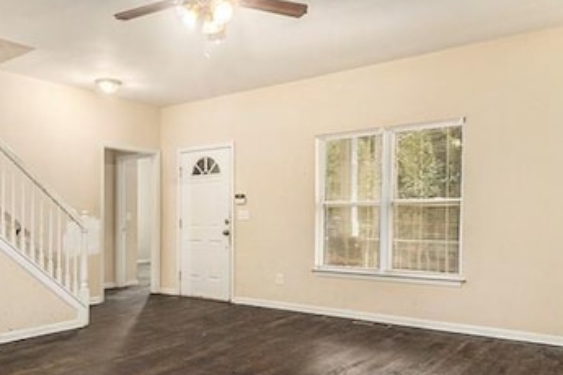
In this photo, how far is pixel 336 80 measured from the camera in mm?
5914

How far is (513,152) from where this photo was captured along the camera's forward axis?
189 inches

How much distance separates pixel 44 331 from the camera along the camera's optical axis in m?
4.47

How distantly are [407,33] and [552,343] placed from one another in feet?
9.89

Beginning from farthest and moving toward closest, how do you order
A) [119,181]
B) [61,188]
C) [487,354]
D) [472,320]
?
1. [119,181]
2. [61,188]
3. [472,320]
4. [487,354]

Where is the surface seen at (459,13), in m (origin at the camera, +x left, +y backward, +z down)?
(-1.40, -4.33, -1.36)

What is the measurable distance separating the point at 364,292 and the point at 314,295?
2.12 ft

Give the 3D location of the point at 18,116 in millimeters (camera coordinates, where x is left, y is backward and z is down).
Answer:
(3048, -5635, -812)

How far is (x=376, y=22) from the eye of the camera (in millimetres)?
4457

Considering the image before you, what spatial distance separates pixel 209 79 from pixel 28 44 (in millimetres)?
1999

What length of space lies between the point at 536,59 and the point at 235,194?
3583 millimetres

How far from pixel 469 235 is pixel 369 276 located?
1.10 m

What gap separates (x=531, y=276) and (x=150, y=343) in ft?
11.4

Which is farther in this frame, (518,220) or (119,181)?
(119,181)

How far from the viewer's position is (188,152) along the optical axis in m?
7.10

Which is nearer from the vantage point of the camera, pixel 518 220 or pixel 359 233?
pixel 518 220

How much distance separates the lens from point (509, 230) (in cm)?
475

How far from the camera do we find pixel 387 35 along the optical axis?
477 centimetres

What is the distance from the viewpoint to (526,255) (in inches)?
183

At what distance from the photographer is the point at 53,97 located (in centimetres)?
602

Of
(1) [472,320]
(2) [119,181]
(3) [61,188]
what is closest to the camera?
(1) [472,320]

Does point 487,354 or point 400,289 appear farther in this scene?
point 400,289

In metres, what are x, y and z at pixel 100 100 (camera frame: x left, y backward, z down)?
(2.42, -6.58, -1.14)
